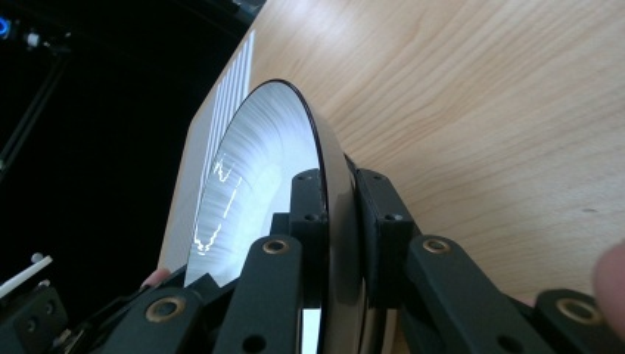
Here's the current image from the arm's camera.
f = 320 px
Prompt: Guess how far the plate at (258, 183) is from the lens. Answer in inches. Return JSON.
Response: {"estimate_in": 8.0}

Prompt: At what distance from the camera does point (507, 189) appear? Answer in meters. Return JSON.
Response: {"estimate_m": 0.125}

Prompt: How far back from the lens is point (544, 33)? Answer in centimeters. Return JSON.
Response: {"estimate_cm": 13.0}

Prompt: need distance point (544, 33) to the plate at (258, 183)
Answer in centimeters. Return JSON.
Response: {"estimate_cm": 16.1}

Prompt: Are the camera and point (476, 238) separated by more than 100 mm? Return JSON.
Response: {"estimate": true}

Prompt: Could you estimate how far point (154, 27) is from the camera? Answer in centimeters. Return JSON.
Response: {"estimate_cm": 134.3}

